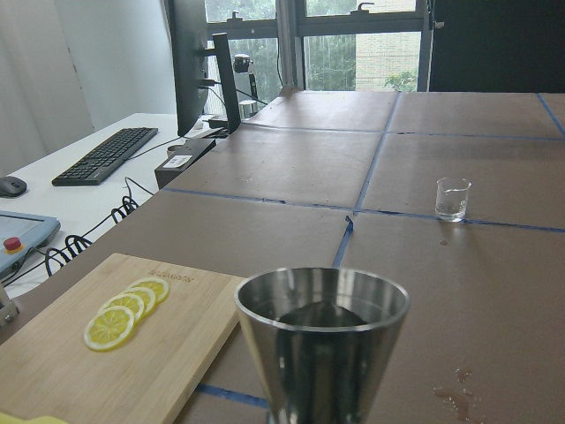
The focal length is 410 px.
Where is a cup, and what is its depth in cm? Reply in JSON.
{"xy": [453, 199], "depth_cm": 64.9}
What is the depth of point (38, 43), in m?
2.081
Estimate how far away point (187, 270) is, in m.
0.568
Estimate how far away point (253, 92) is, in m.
1.437
